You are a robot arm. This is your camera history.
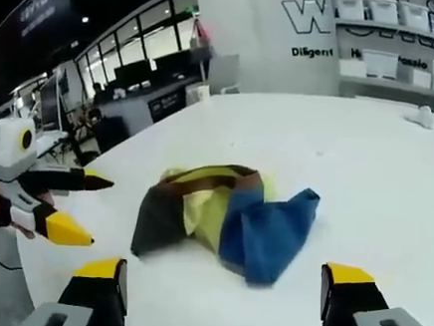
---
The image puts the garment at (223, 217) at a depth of 273 mm.
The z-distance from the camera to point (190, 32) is 3229 mm.
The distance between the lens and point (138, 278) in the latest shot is 252 mm.
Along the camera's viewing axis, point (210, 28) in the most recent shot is 2365 mm out.
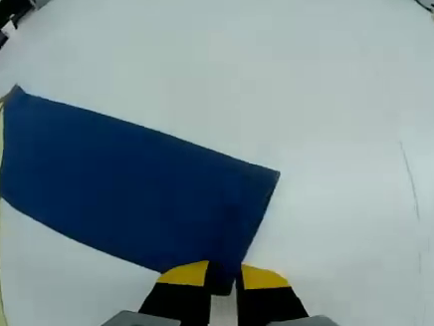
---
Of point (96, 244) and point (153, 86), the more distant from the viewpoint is point (153, 86).
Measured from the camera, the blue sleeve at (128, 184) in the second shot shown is 144 mm away.
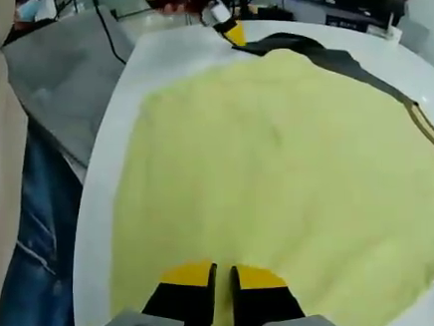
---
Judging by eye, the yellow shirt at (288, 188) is 159 mm from the camera.
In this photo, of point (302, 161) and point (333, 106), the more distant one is point (333, 106).
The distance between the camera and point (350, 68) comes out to 309 mm.
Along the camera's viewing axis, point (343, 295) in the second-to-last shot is 108 mm out.
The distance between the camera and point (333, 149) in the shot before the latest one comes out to 147 mm.
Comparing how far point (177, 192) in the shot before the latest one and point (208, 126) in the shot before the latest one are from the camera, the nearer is point (177, 192) in the shot before the latest one.
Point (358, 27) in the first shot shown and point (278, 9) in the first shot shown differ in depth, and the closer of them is point (358, 27) in the first shot shown.
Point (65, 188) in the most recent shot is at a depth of 164 mm.
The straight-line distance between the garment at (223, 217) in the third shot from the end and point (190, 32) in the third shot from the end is 3840 mm.
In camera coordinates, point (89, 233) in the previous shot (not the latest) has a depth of 134 mm.
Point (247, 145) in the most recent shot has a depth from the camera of 193 mm.
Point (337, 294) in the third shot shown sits 100 mm from the camera.
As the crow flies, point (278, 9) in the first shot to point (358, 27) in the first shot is 1003 mm.
